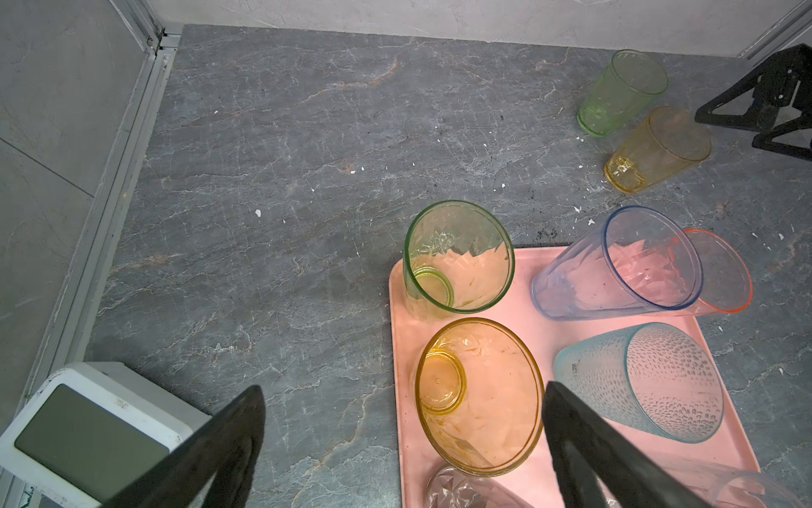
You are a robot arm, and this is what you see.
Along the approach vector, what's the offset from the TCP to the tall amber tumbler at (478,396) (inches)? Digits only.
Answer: 4.6
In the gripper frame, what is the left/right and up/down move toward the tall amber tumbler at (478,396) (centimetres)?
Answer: 7.1 to the right; 15.7 down
